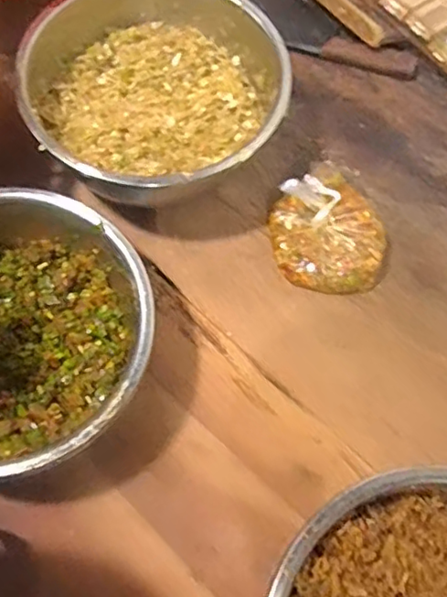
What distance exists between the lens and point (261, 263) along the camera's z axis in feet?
2.072

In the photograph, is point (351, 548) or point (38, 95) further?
point (38, 95)

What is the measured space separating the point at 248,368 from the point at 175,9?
1.369 feet

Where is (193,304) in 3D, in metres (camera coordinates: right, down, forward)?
(-0.033, 0.005, 0.620)

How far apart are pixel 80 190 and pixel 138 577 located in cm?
38.2

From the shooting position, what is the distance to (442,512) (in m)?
0.505

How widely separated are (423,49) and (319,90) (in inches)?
5.56

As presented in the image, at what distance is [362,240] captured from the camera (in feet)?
2.040

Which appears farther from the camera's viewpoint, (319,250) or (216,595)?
(319,250)

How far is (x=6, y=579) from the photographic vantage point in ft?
1.655

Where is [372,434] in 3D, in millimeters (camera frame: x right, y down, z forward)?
(140, 127, 588)

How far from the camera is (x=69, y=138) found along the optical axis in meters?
0.597

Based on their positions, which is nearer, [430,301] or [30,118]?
[30,118]

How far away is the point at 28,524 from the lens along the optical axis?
0.520m

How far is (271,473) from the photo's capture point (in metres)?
0.571

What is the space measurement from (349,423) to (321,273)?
0.148 m

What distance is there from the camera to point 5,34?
0.634 m

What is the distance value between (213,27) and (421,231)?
1.112ft

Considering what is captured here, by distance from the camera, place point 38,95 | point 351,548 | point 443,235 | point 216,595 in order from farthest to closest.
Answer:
point 443,235 > point 38,95 > point 216,595 > point 351,548

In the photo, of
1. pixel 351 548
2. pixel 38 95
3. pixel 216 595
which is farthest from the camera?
pixel 38 95

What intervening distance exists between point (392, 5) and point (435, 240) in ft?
1.037

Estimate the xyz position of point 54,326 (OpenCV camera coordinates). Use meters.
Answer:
(-0.162, 0.026, 0.553)

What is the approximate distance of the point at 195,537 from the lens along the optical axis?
0.547 meters
